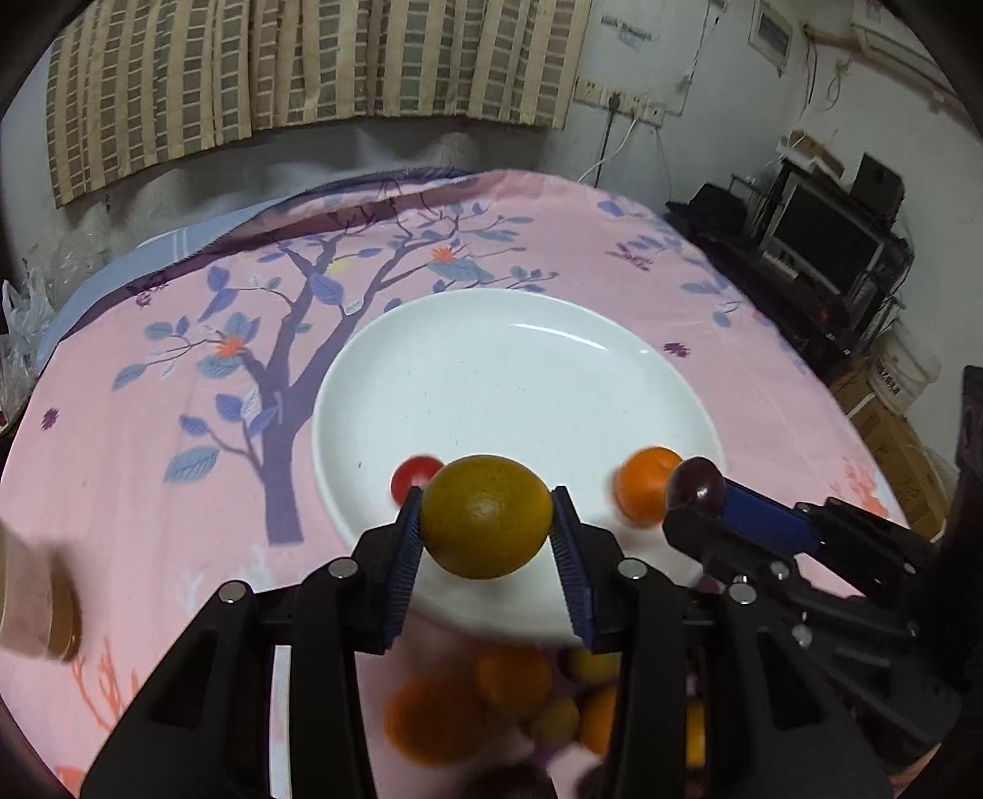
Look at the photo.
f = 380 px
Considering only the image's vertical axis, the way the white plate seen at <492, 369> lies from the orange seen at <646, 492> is up.
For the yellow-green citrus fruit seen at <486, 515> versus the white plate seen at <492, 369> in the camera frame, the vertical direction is down.
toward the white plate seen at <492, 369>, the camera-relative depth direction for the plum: farther
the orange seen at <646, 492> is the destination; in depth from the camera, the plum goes farther
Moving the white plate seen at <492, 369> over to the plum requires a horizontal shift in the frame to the right.
